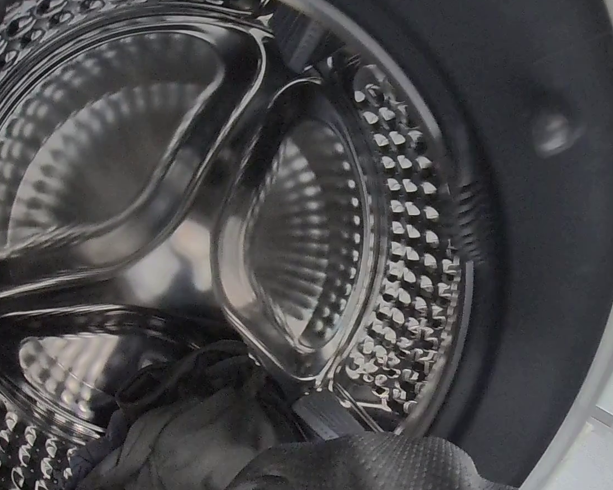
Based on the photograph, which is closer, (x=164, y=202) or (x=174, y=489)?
(x=174, y=489)

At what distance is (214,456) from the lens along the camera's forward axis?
0.148 m

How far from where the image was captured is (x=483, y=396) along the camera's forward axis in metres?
0.116

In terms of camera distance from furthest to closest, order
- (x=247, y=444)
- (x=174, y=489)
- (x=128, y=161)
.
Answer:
(x=128, y=161)
(x=247, y=444)
(x=174, y=489)

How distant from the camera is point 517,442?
92 mm

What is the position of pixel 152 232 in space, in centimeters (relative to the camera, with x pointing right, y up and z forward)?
(-13.8, 1.5, 25.3)

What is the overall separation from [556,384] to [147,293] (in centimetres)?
31.7

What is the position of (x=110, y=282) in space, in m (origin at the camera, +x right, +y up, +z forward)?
(-0.183, -0.027, 0.247)

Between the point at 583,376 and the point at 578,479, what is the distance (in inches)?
50.55

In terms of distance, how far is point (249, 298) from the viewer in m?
0.306

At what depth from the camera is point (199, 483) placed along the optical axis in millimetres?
134

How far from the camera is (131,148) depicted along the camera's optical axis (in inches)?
9.36

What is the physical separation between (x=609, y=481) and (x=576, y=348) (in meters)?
1.439

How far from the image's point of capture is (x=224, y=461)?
148mm

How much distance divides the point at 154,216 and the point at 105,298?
0.295 ft

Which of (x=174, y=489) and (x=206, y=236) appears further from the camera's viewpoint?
(x=206, y=236)

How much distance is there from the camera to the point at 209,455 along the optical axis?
0.485 feet
